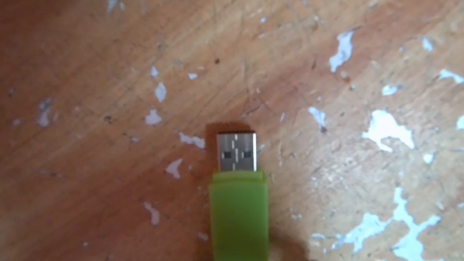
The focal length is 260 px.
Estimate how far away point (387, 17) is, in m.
0.075
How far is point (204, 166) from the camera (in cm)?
8.4
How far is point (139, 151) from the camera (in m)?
0.081
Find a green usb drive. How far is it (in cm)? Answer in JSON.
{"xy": [238, 187], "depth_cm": 7.8}
